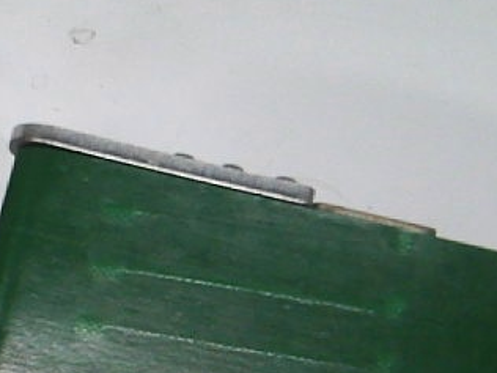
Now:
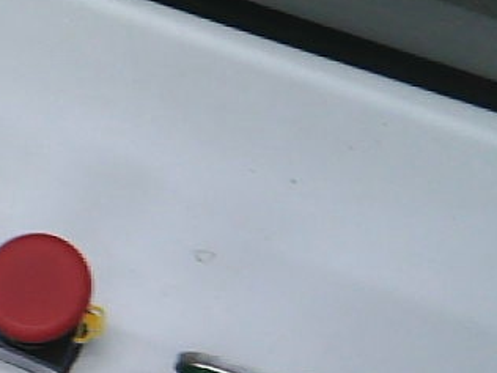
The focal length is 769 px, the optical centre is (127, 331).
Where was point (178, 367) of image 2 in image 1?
[12, 146]
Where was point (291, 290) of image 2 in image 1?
[194, 70]
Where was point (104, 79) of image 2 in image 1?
out of view
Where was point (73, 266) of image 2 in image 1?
out of view
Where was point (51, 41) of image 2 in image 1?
out of view
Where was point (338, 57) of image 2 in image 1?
out of view
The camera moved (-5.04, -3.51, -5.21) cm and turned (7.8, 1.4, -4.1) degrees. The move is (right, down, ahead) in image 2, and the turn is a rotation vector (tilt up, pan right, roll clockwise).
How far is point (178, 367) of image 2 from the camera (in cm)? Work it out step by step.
In image 1: (12, 146)
Lens distortion: small
Without the rotation = (12, 146) rotated by (-7.8, -1.4, 4.1) degrees = (5, 245)
Shift in x = 5 − 178 = -173 px
Pixels from centre = 5 − 127 = -122 px
Depth = (focal length × move right − pixels from centre × move ahead) / shift = (769 × (-5.04) − (-122) × (-5.21)) / (-173) = (-3875.76 − 635.62) / (-173) = -4511.38 / (-173) = 26.1 cm
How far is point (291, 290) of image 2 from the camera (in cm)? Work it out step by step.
In image 1: (194, 70)
Lens distortion: small
Without the rotation = (194, 70) rotated by (-7.8, -1.4, 4.1) degrees = (187, 187)
Shift in x = 187 − 291 = -104 px
Pixels from centre = 187 − 127 = 60 px
Depth = (focal length × move right − pixels from centre × move ahead) / shift = (769 × (-5.04) − 60 × (-5.21)) / (-104) = (-3875.76 − (-312.6)) / (-104) = -3563.16 / (-104) = 34.3 cm
